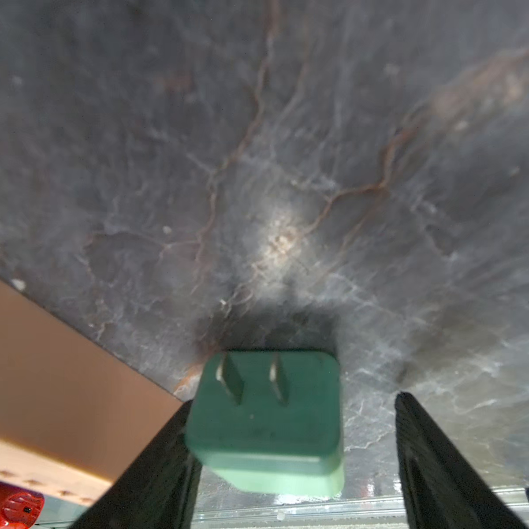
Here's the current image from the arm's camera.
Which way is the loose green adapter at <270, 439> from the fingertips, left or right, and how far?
Should be 0.7 cm left.
